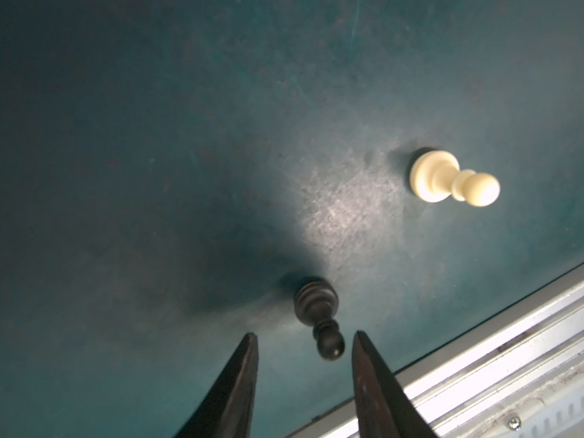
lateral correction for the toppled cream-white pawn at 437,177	right
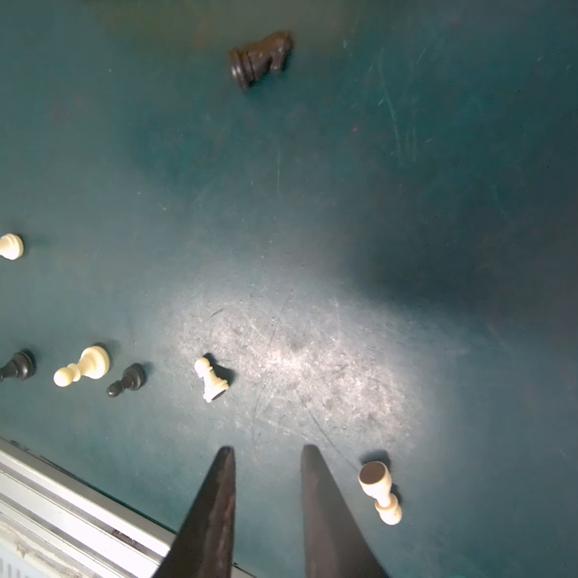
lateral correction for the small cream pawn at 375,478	right
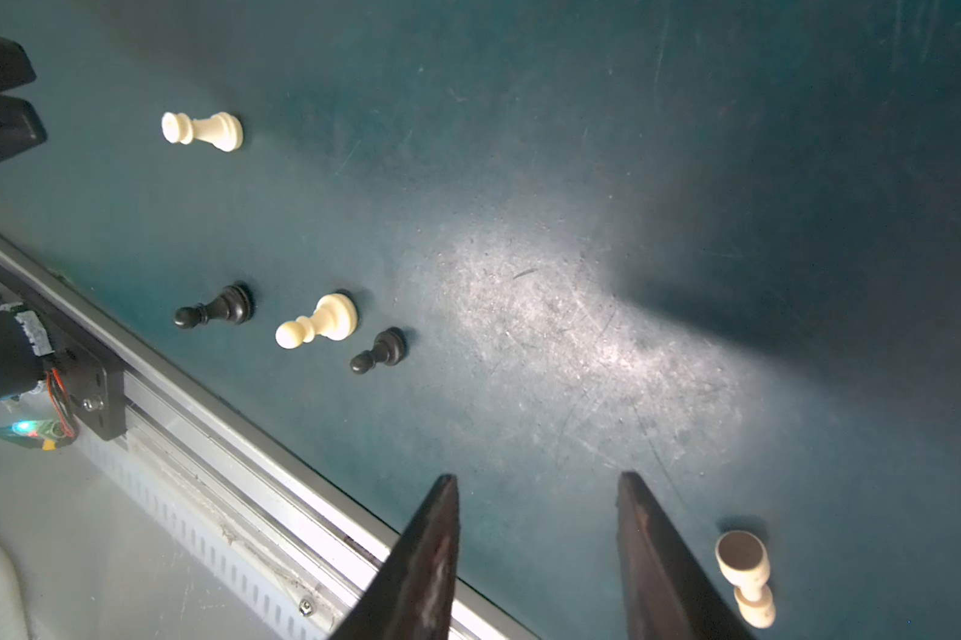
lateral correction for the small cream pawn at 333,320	left
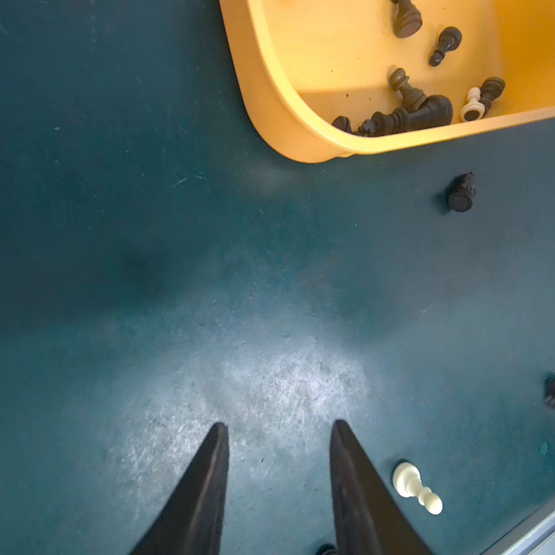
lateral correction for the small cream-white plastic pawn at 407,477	right
